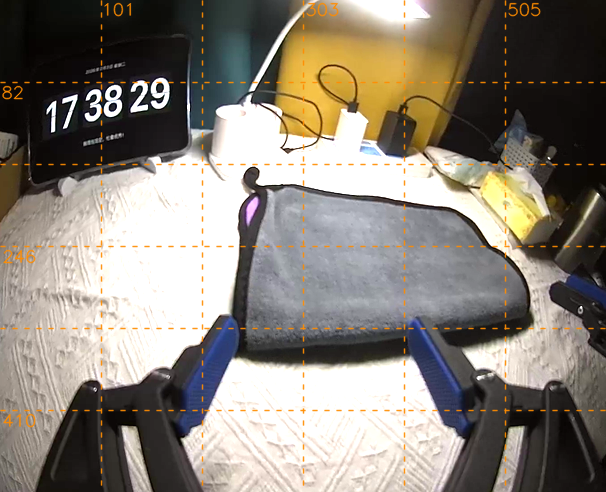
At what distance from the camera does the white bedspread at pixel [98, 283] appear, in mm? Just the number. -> 191
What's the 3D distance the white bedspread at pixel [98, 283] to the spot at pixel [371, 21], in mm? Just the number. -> 457
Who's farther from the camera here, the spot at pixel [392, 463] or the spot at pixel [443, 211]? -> spot at pixel [443, 211]
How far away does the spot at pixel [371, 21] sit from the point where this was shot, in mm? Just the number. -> 286
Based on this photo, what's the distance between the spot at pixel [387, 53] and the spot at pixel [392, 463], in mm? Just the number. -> 480
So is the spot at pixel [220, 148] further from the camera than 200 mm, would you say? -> yes
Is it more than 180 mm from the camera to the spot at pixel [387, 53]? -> yes
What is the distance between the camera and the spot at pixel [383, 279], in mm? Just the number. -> 240
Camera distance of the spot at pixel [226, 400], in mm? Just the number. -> 154
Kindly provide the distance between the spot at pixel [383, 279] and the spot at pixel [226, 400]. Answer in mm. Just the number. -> 166
